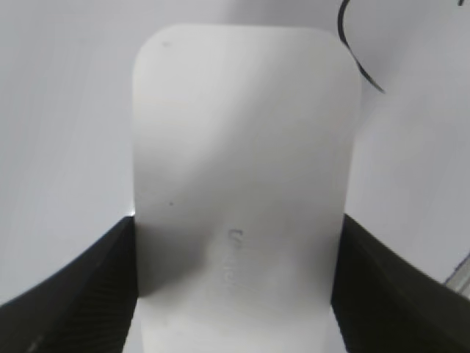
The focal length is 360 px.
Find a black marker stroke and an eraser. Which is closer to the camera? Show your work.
Black marker stroke: pixel (341, 22), depth ≈ 21.2 cm
Eraser: pixel (243, 184), depth ≈ 9.9 cm
Compare the depths: 9.9 < 21.2
Closer to the camera: eraser
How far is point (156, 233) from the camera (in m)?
0.105
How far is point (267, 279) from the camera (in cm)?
10.5
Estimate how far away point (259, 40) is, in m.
0.091
